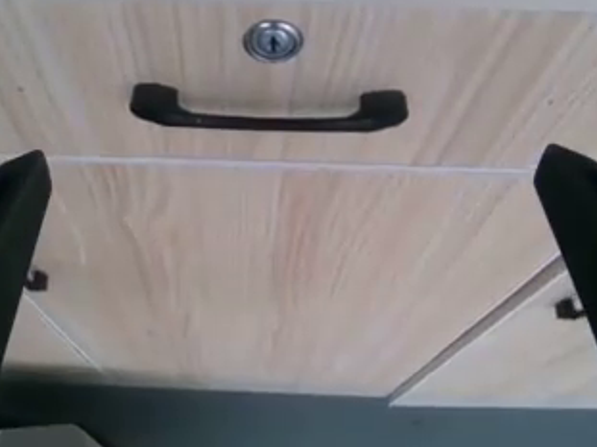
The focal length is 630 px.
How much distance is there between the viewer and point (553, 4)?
25.6 cm

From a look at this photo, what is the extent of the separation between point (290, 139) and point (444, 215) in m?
0.157

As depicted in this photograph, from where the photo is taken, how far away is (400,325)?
722 millimetres

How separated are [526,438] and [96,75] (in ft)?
3.365

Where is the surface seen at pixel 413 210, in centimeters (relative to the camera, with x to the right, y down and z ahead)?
(7.8, -0.9, 43.9)

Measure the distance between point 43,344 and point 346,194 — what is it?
57.7 centimetres

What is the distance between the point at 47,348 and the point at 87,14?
68.3 cm

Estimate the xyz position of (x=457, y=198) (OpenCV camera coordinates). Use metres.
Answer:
(0.104, -0.017, 0.425)

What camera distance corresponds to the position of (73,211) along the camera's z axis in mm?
432

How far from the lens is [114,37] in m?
0.260

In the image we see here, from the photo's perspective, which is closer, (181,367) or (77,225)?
(77,225)

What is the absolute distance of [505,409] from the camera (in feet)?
3.639

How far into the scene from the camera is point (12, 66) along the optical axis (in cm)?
27.6

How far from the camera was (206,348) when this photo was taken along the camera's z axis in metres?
0.821

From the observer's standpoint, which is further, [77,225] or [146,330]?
[146,330]

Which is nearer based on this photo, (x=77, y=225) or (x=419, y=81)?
(x=419, y=81)

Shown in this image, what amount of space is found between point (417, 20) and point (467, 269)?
333 mm

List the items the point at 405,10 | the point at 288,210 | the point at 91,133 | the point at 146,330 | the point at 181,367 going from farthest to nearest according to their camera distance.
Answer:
the point at 181,367 → the point at 146,330 → the point at 288,210 → the point at 91,133 → the point at 405,10

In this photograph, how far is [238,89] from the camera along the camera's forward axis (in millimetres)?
298

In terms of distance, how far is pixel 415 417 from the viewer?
1080 mm

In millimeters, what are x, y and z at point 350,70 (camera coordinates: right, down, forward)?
(23, -71, 289)

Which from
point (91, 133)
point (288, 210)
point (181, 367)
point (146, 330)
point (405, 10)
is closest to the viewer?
point (405, 10)

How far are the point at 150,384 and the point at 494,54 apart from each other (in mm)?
885
